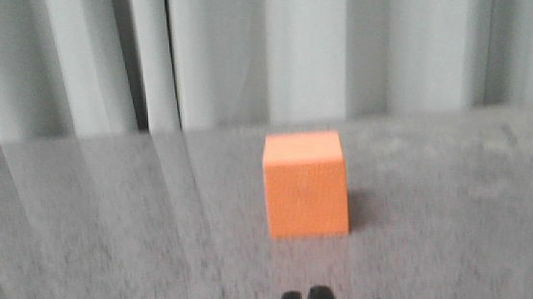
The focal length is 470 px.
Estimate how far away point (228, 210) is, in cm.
41.2
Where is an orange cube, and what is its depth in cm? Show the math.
Pixel: (304, 165)
Edge pixels: (266, 186), (346, 182)
Span in the image = sqrt((346 - 266)^2 + (186 - 182)^2) = 80 px
Physical span ≈ 5.7 cm
Distance from the camera = focal length * physical span / span in the image = 470 * 5.7 / 80 = 33.5 cm
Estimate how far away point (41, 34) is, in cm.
63.7
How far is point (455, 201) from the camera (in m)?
0.40
